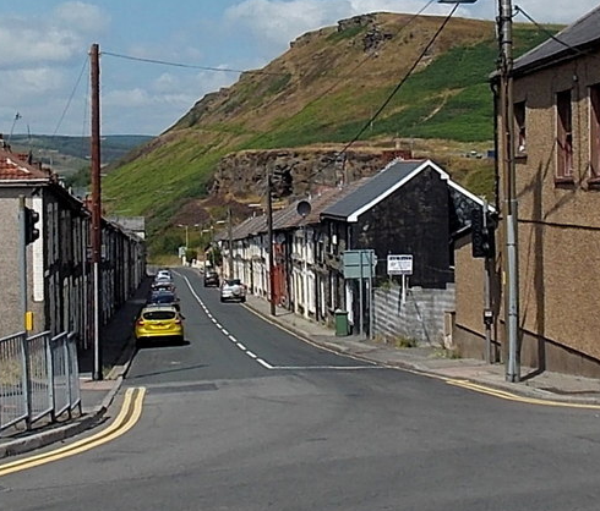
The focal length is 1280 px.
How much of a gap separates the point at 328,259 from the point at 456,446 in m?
45.3

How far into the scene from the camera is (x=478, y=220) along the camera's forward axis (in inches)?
1140

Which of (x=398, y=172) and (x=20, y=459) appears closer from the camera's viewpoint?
(x=20, y=459)

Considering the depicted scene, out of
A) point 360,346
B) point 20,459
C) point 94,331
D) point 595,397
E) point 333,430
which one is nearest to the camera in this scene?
point 20,459

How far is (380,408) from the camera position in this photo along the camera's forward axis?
19.7m

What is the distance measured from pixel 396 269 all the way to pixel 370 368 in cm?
916

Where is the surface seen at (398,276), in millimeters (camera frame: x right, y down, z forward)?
(4096, 890, 53401)

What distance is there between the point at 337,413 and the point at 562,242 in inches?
368

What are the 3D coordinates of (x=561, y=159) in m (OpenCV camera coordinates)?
(5.39, -1.98, 26.53)

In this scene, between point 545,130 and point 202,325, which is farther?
point 202,325

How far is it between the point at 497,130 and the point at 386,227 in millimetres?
21294

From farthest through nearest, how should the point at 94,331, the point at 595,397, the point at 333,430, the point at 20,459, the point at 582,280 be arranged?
the point at 94,331 → the point at 582,280 → the point at 595,397 → the point at 333,430 → the point at 20,459

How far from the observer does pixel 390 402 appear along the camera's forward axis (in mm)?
20910

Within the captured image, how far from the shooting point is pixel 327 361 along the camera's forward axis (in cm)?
3852

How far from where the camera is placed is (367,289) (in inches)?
1971

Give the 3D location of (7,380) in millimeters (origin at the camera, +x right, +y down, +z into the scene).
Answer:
(-3505, 1507, 15355)

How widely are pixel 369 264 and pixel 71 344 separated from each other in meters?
26.6

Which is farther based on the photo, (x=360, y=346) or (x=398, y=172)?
(x=398, y=172)

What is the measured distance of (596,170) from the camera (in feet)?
79.5

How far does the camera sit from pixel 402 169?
185ft

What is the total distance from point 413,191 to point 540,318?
84.2 feet

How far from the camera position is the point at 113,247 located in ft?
238

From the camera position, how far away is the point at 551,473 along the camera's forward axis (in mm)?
11755
